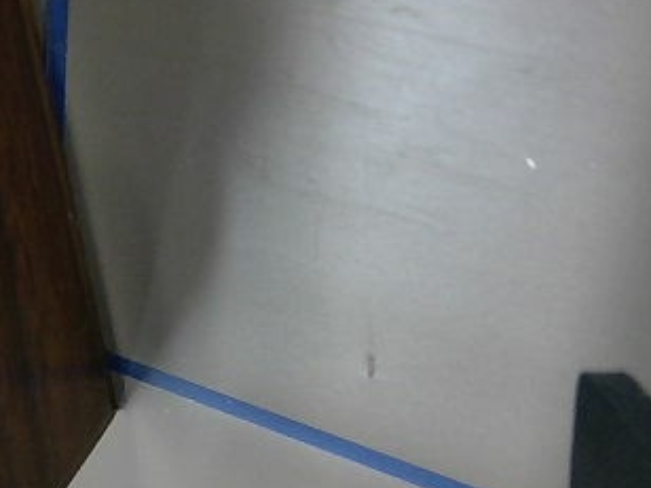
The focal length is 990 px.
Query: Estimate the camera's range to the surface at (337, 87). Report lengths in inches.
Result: From where the picture was taken, the surface at (337, 87) is about 12.5 inches away.
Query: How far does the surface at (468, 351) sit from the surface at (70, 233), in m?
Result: A string stretched from the surface at (70, 233) to the surface at (468, 351) would measure 0.147 metres.
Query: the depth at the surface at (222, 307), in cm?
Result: The surface at (222, 307) has a depth from the camera of 37.7 centimetres.
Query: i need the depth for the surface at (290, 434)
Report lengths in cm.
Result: Relative to the camera, the surface at (290, 434) sits at a depth of 40.1 centimetres.
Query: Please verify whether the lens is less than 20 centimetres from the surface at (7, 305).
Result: No.
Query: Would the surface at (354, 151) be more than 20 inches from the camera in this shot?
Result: No.
